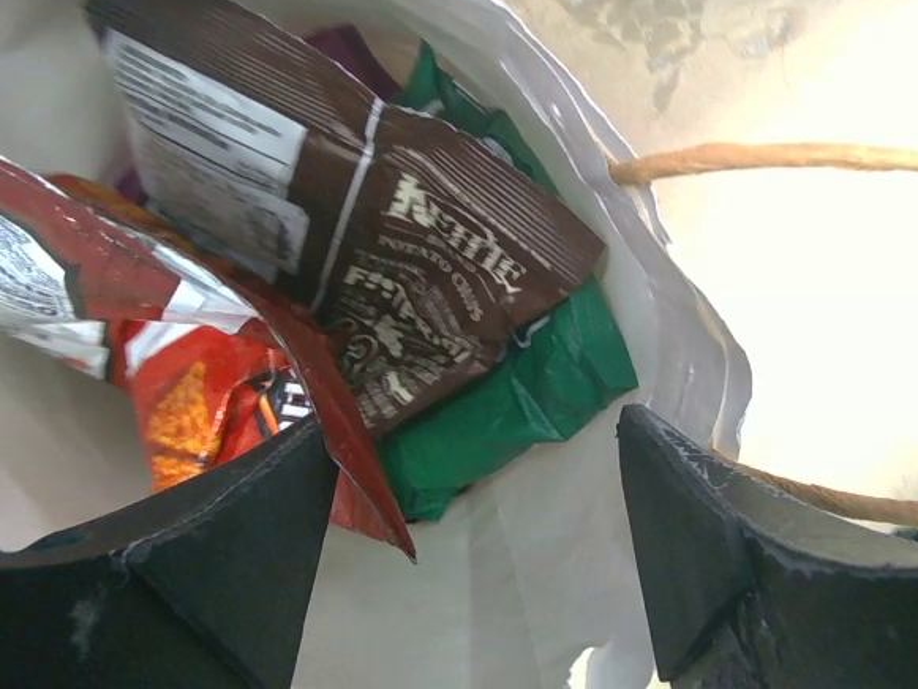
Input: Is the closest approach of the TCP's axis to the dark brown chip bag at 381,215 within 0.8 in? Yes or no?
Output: No
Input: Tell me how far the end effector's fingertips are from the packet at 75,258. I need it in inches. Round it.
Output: 4 in, roughly.
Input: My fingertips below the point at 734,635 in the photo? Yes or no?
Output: No.
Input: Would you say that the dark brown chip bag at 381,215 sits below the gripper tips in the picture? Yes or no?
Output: No.
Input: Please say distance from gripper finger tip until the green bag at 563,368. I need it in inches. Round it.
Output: Close to 3 in.
